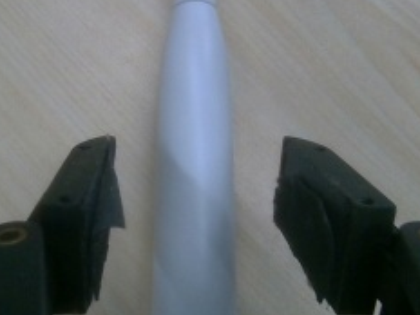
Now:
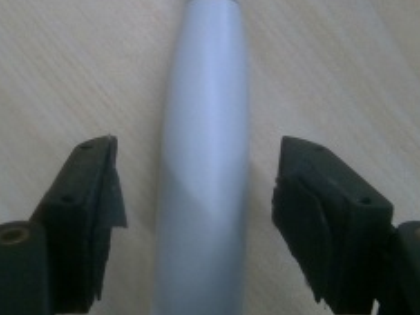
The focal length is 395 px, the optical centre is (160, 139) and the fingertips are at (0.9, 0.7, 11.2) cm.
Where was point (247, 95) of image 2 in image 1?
[228, 89]
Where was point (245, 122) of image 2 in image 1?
[228, 114]
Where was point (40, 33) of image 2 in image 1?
[49, 42]
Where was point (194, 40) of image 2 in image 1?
[180, 39]
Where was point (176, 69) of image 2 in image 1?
[167, 68]
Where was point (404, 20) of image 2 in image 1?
[359, 22]
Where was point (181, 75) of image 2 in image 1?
[171, 70]
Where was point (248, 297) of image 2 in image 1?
[241, 299]
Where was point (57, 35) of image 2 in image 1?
[63, 43]
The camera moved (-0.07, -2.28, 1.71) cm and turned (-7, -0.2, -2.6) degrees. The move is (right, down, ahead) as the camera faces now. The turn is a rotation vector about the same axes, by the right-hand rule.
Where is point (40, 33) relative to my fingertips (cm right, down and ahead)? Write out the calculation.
In image 1: (49, 42)
Lens distortion: small
Corrected for the turn = (49, 42) rotated by (7, 0.2, 2.6) degrees = (52, -16)
Disparity in y = -16 - 33 = -49 px
Pixels from centre = -16 - 139 = -155 px
Depth = (focal length * move down - pixels from centre * move ahead) / disparity = (395 * (-2.28) - (-155) * 1.71) / (-49) = (-900.6 - (-265.05)) / (-49) = -635.55 / (-49) = 13.0 cm
Right of the camera = (x - centre x) * depth / focal length = (40 - 160) * 13.0 / 395 = -3.9 cm
Down from the camera = (y - centre y) * depth / focal length = (33 - 139) * 13.0 / 395 = -3.5 cm
From the fingertips = (right, down, depth) - fingertips = (-3.9, -3.5, 13.0) - (0.9, 0.7, 11.2) = (-4.8, -4.2, 1.8) cm
Between the fingers? no
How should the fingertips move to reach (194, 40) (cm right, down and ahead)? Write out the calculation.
In image 1: (180, 39)
Lens distortion: small
Corrected for the turn = (180, 39) rotated by (7, 0.2, 2.6) degrees = (188, -13)
Disparity in y = -13 - 40 = -53 px
Pixels from centre = -13 - 139 = -152 px
Depth = (focal length * move down - pixels from centre * move ahead) / disparity = (395 * (-2.28) - (-152) * 1.71) / (-53) = (-900.6 - (-259.92)) / (-53) = -640.68 / (-53) = 12.1 cm
Right of the camera = (x - centre x) * depth / focal length = (194 - 160) * 12.1 / 395 = 1.0 cm
Down from the camera = (y - centre y) * depth / focal length = (40 - 139) * 12.1 / 395 = -3.0 cm
From the fingertips = (right, down, depth) - fingertips = (1.0, -3.0, 12.1) - (0.9, 0.7, 11.2) = (0.1, -3.7, 0.9) cm
Between the fingers? no
